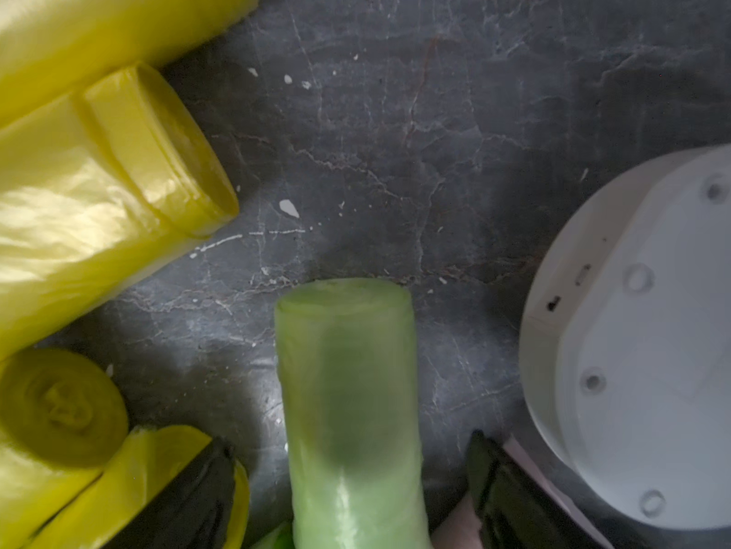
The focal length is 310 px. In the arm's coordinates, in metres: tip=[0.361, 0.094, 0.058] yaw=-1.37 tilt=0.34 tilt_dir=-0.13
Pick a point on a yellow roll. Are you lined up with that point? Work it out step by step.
Yellow roll: at (31, 431)
Spot straight below the gripper: (359, 446)
Offset right in the picture ≈ -0.103 m
Offset up in the picture ≈ 0.004 m
Picture right, in the arm's axes = (cos(yaw), sin(yaw)) = (cos(-1.37), sin(-1.37)) = (0.199, -0.980)
Picture up, in the arm's axes = (-sin(yaw), cos(yaw)) = (0.980, 0.199)
Move = offset right · picture right + offset up · picture up = -0.103 · (0.199, -0.980) + 0.004 · (0.980, 0.199) = (-0.017, 0.102) m
New position = tip + move = (0.361, 0.094) + (-0.017, 0.102) = (0.344, 0.196) m
Distance to move = √((-0.017)² + 0.102²) = 0.103 m
Lined up (within 0.02 m)? 0.103 ≥ 0.02, so no
